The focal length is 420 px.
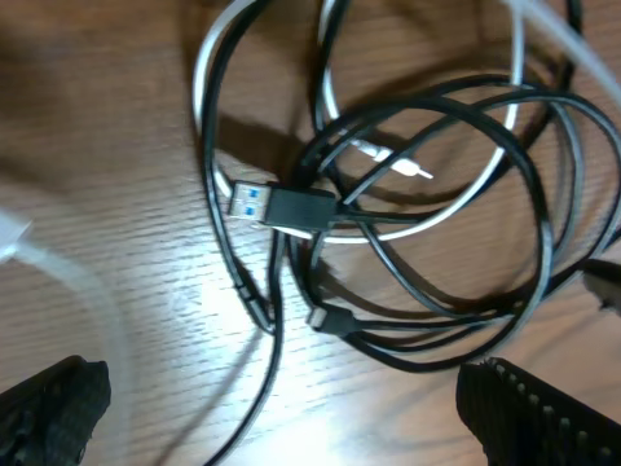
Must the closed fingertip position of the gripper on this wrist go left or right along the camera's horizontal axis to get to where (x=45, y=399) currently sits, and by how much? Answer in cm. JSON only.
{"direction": "left", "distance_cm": 4.2}

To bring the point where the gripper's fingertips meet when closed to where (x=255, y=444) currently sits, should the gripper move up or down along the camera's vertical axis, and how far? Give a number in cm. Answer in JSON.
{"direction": "down", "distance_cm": 7.7}

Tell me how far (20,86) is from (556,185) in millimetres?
234

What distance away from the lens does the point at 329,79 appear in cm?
15.5

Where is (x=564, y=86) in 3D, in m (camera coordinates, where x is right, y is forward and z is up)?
(0.114, 0.194, 0.066)

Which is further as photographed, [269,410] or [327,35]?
[269,410]

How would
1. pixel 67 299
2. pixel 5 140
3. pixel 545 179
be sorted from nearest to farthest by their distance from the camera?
1. pixel 5 140
2. pixel 67 299
3. pixel 545 179

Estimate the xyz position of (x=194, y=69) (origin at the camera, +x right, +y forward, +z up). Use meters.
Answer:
(-0.040, 0.141, 0.056)

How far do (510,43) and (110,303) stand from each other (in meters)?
0.19

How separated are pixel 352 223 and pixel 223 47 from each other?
0.291ft

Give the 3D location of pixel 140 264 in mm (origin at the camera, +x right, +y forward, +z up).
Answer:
(-67, 161, -12)

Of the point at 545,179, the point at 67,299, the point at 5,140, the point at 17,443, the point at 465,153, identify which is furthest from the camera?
the point at 545,179

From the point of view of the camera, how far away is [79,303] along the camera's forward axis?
0.16m

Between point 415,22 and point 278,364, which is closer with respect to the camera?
point 415,22

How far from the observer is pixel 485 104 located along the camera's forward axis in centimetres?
16.3

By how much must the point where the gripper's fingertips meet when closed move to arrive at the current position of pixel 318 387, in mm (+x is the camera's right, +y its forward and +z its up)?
(10, 122, -46)

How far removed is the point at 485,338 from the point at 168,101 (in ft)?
0.68

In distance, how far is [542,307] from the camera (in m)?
0.25

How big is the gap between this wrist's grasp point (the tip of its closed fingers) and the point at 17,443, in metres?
0.05

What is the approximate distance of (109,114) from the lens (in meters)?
0.14

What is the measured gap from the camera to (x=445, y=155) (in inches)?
7.40

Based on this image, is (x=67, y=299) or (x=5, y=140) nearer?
(x=5, y=140)

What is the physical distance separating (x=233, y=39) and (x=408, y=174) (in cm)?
9.1

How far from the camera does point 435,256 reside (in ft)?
0.68

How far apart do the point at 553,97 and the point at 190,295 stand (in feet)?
0.54

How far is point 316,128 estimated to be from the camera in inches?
6.33

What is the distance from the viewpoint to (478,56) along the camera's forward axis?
0.573 ft
